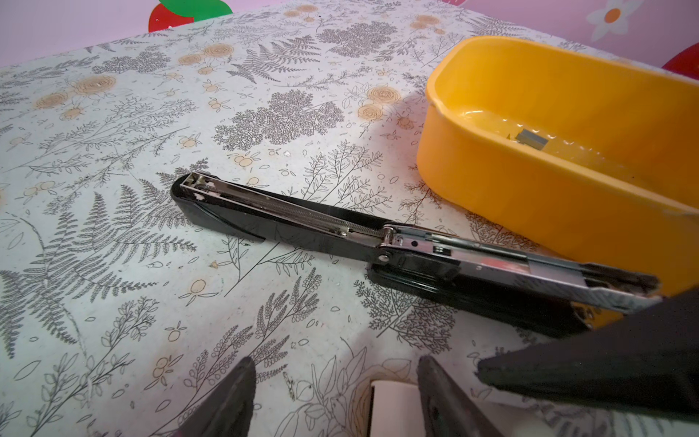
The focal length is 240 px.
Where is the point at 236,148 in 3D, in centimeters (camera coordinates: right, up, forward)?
(-9.6, 6.9, 22.6)

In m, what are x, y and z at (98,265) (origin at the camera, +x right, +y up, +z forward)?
(-0.156, -0.022, 0.158)

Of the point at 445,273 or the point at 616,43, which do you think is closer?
the point at 445,273

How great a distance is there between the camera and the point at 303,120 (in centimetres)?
25.5

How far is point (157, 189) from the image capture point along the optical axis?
0.195 metres

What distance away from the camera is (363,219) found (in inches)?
6.04

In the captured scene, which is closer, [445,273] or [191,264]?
[445,273]

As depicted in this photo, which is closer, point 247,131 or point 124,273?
point 124,273

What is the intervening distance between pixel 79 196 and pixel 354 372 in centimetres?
23.6

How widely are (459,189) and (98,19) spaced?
52.6 cm

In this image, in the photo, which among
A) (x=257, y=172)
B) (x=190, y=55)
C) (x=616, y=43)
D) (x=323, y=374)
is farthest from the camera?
(x=616, y=43)

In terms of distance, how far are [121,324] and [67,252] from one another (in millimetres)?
71

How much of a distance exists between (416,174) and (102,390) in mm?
241

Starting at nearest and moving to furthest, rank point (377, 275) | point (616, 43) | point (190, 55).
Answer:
point (377, 275) → point (190, 55) → point (616, 43)

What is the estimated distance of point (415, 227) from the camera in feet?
0.477

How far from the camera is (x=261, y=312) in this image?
145 mm

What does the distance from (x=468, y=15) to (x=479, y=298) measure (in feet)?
1.813

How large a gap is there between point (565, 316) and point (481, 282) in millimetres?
51

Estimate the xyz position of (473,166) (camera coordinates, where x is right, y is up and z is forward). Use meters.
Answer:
(0.086, 0.037, 0.157)

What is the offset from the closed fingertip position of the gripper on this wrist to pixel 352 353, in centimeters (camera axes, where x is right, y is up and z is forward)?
(0.8, -1.3, 4.1)

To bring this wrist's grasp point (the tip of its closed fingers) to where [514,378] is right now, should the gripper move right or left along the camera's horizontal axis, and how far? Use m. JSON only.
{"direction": "right", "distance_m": 0.060}

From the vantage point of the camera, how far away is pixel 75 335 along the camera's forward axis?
0.134 m

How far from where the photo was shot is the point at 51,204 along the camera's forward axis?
0.600 ft

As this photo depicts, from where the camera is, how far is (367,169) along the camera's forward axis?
0.714ft

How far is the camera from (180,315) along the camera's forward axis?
0.143 m

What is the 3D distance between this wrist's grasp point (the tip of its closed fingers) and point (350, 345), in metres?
0.045

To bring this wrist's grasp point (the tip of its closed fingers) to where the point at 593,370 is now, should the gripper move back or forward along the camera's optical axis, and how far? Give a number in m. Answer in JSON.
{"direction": "back", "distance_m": 0.026}
